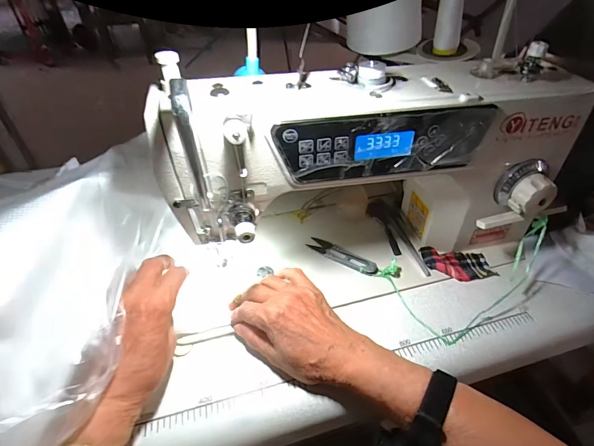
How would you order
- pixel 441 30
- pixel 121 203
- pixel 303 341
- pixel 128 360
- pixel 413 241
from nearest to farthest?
pixel 128 360
pixel 303 341
pixel 121 203
pixel 413 241
pixel 441 30

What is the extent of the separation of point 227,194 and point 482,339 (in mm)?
298

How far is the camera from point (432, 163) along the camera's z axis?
333mm

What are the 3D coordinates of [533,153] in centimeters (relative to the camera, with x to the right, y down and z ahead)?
(25.2, -7.4, 35.4)

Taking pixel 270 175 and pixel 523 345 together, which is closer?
pixel 270 175

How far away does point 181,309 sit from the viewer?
1.301 feet

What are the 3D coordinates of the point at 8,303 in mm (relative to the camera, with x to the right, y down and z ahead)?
(-201, 56, 267)

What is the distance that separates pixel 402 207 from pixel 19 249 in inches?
16.25

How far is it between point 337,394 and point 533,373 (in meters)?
0.90

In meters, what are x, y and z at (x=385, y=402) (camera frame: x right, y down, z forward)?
(0.075, 0.152, 0.293)

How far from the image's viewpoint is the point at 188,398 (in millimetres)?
331

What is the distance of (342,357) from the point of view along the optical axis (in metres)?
0.31

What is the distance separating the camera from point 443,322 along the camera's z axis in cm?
37.3

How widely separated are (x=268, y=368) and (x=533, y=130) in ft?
1.16

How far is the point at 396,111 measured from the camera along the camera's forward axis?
29.9cm

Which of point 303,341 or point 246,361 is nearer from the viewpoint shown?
point 303,341

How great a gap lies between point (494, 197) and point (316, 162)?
223 mm

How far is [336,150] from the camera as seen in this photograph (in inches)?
12.21

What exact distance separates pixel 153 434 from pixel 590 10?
5.828ft

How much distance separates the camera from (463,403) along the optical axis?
276mm

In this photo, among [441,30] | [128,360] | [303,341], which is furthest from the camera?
[441,30]

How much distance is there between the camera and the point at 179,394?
334 millimetres

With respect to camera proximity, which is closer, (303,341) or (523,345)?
(303,341)
